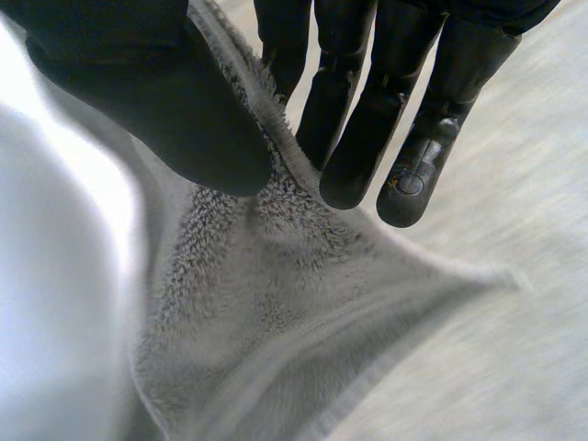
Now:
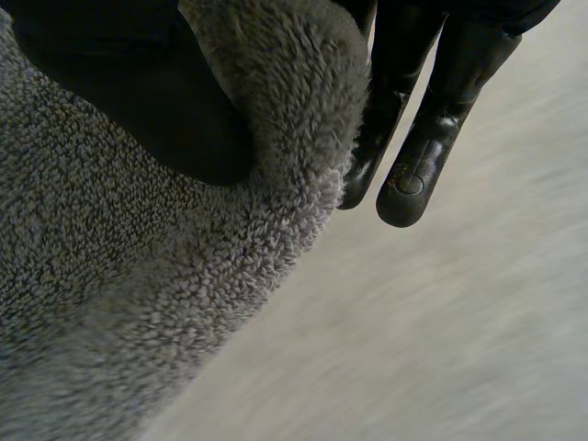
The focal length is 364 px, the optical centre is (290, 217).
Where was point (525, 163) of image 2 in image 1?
out of view
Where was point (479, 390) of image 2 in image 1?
out of view
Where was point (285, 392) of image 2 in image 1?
out of view
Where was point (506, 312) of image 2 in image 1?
out of view
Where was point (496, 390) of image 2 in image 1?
out of view
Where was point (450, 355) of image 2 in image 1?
out of view
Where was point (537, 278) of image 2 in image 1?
out of view
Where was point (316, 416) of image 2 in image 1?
out of view
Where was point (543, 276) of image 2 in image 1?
out of view
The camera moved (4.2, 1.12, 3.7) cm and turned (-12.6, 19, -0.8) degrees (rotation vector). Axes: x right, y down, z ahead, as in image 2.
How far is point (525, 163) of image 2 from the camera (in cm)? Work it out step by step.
Match in image 1: out of view, so can't triangulate
Depth ≈ 59.2 cm
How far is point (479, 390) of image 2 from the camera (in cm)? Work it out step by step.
Match in image 1: out of view, so can't triangulate
Depth ≈ 60.4 cm
